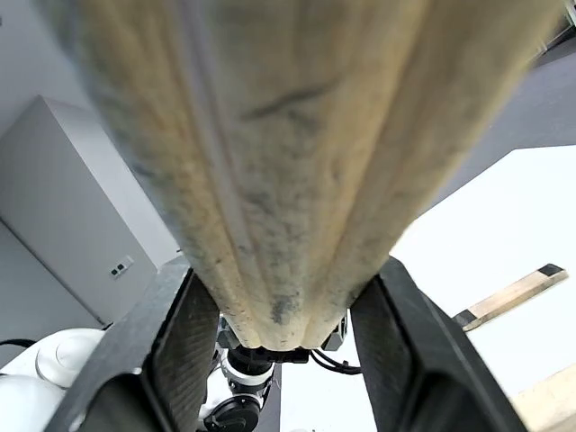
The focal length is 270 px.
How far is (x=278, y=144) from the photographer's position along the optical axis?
3.8 cm

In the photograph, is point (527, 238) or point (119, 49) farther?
point (527, 238)

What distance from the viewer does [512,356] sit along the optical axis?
287 millimetres

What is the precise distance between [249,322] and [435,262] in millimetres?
503

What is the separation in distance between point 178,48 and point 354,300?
6.9cm

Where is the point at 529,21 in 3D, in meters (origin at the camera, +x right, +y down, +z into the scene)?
(0.028, -0.025, 0.031)

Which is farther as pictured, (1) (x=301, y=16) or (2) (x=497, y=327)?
(2) (x=497, y=327)

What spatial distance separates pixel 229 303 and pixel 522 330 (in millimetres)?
371

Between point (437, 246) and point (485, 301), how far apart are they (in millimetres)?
198

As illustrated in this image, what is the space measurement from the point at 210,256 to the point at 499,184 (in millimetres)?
692

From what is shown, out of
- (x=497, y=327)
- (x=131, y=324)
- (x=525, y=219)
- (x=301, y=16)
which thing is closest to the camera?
(x=301, y=16)

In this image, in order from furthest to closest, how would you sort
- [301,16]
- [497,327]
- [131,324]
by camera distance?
1. [497,327]
2. [131,324]
3. [301,16]

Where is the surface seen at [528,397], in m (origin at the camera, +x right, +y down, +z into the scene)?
(0.209, 0.141, 0.231)

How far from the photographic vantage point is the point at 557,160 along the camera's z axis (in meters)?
0.495

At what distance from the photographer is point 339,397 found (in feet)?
1.295

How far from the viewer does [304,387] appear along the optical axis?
461mm

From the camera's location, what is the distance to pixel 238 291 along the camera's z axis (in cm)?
7.1

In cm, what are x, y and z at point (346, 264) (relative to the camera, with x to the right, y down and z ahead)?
(1.4, 0.7, 6.2)

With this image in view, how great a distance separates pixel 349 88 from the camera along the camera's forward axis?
3.4 centimetres

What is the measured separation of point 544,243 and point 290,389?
17.66 inches

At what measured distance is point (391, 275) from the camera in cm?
6.7

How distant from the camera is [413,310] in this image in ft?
0.193

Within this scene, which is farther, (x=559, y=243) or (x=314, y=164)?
(x=559, y=243)
